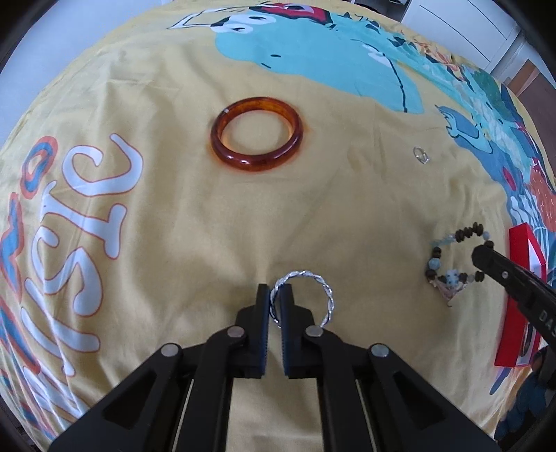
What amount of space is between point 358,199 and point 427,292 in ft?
0.317

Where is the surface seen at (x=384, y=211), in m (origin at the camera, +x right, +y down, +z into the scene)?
(0.084, -0.017, 0.149)

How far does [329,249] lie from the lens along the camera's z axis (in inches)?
5.42

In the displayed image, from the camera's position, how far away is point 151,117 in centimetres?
14.7

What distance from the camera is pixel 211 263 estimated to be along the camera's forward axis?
126 mm

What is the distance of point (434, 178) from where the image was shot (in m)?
0.170

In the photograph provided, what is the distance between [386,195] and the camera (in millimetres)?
153

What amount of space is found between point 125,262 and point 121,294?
0.022 metres

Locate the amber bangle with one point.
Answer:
(255, 134)

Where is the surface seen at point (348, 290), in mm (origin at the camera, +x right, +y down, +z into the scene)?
(48, 37, 131)

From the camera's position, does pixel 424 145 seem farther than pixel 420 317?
Yes

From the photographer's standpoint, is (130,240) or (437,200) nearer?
(130,240)

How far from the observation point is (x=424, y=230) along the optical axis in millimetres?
150

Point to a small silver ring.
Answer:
(420, 155)

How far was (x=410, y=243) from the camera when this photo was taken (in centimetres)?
14.5

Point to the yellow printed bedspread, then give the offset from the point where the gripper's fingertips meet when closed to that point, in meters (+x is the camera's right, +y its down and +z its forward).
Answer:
(173,243), offset (-0.065, -0.028, -0.005)

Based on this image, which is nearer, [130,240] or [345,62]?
[130,240]

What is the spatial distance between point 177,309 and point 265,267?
0.061m

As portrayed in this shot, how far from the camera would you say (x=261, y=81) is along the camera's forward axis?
0.172 metres

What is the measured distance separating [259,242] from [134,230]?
0.086m

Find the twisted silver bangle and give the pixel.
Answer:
(306, 296)
